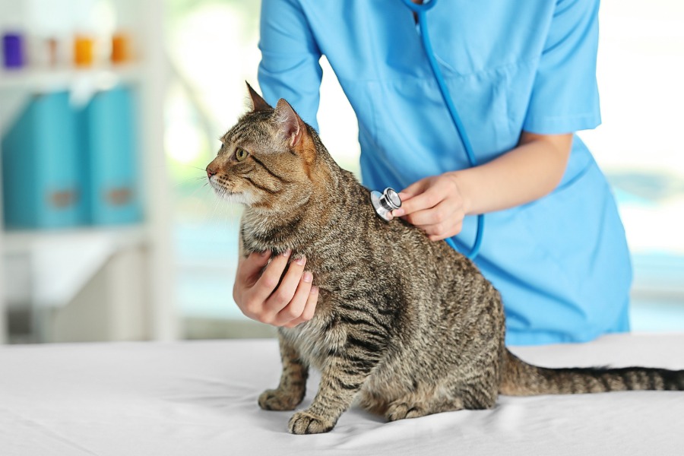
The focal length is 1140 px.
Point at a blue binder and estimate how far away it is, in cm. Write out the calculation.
Position in the image: (110, 159)
Endpoints: (109, 90), (113, 223)
Size in the image = sqrt((113 - 109)^2 + (223 - 90)^2) = 133 px
Actual size: about 31.0 cm
Distance = focal length * actual size / size in the image = 1140 * 31.0 / 133 = 265.7 cm
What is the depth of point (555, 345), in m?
1.644
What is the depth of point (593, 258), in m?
1.644
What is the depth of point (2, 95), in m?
2.630
